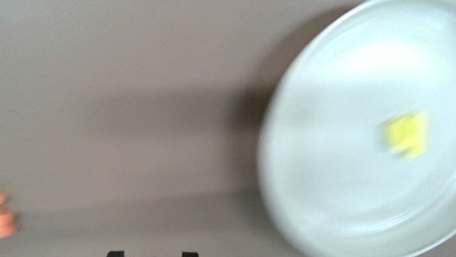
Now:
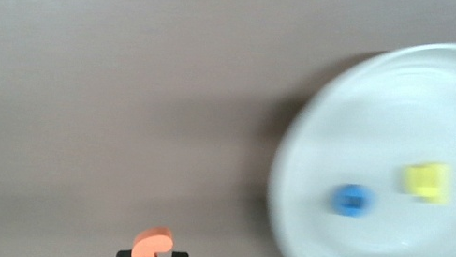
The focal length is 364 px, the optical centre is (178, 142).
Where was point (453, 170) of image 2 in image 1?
[432, 119]
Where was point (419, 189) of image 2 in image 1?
[403, 141]
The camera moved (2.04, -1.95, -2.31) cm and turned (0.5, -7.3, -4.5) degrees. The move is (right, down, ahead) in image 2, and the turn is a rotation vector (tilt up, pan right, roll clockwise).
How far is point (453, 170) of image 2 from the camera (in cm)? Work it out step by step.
Same point in image 1: (432, 119)
Lens distortion: small
With the camera's turn undone = (432, 119) rotated by (-0.5, 7.3, 4.5) degrees = (509, 144)
Shift in x = 509 - 453 = 56 px
Pixels from centre = 509 - 178 = 331 px
Depth = (focal length · move right - pixels from centre · move ahead) / shift = (364 · 2.04 - 331 · (-2.31)) / 56 = (742.56 - (-764.61)) / 56 = 1507.17 / 56 = 26.9 cm
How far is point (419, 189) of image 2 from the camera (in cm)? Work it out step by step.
Same point in image 1: (403, 141)
Lens distortion: small
With the camera's turn undone = (403, 141) rotated by (-0.5, 7.3, 4.5) degrees = (472, 166)
Shift in x = 472 - 419 = 53 px
Pixels from centre = 472 - 178 = 294 px
Depth = (focal length · move right - pixels from centre · move ahead) / shift = (364 · 2.04 - 294 · (-2.31)) / 53 = (742.56 - (-679.14)) / 53 = 1421.7 / 53 = 26.8 cm
